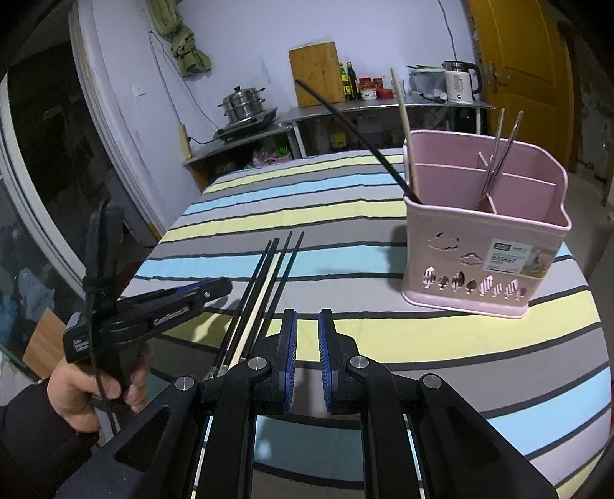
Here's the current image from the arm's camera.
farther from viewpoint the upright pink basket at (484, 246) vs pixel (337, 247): pixel (337, 247)
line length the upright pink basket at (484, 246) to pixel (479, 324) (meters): 0.084
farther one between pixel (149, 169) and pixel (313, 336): pixel (149, 169)
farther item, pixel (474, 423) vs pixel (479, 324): pixel (479, 324)
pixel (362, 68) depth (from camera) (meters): 1.115
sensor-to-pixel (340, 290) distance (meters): 0.248
